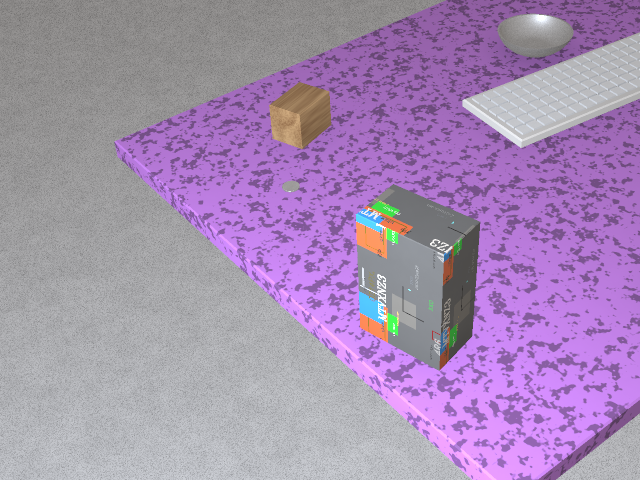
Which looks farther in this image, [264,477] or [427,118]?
[264,477]

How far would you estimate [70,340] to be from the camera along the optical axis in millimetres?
2310

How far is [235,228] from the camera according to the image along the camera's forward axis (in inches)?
45.24

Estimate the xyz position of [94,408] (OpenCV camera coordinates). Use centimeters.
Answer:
(-52.3, 39.1, 213.6)

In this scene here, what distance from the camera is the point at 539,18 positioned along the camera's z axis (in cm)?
147.2

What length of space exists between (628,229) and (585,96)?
0.279 meters

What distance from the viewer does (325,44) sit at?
3417 millimetres

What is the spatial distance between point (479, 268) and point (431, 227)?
0.208 metres

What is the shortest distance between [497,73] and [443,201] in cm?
33.0

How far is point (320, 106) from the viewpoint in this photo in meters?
1.274

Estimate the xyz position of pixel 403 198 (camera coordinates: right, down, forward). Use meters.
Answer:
(0.083, -0.041, 0.917)

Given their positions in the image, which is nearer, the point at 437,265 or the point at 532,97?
the point at 437,265

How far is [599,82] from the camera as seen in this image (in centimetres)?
133.2

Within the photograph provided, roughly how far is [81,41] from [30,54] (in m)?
0.197

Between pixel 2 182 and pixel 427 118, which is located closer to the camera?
pixel 427 118

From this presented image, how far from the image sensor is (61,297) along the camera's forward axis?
95.85 inches

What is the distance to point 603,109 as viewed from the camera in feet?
4.236

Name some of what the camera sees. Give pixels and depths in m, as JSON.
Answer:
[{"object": "block", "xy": [300, 115], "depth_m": 1.239}, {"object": "box", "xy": [417, 274], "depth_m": 0.889}]
